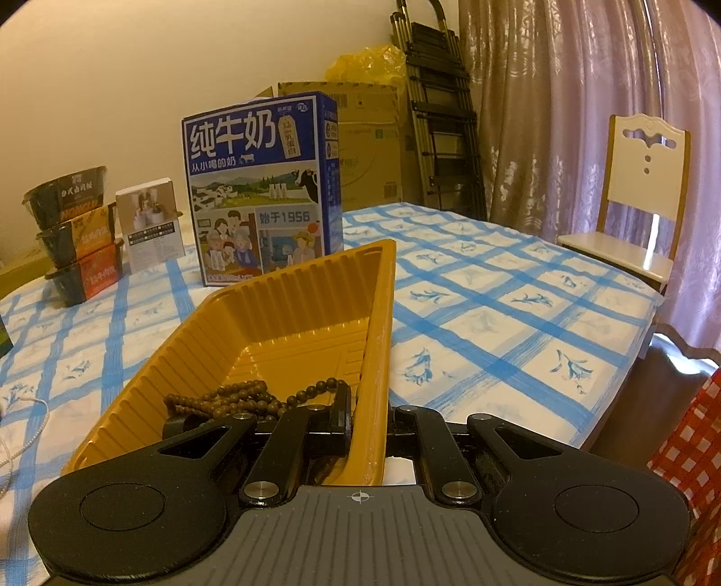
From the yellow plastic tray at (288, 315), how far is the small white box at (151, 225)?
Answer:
50.5 centimetres
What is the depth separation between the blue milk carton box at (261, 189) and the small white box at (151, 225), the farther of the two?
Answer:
16.9 centimetres
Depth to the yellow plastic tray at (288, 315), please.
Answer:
32.2 centimetres
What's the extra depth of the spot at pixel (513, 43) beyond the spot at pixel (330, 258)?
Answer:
84.6 centimetres
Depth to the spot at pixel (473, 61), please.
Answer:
142.4 centimetres
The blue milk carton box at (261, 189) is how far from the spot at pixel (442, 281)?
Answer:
29.6 centimetres
